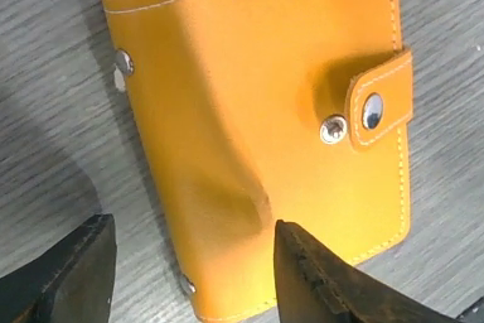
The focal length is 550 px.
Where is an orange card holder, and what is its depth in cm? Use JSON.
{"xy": [266, 63], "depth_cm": 13.6}
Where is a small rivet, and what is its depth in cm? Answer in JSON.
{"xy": [333, 129], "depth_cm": 15.2}
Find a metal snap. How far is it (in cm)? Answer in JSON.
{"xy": [373, 104], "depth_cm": 14.5}
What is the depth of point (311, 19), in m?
0.137
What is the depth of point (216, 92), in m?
0.133
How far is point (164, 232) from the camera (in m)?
0.166
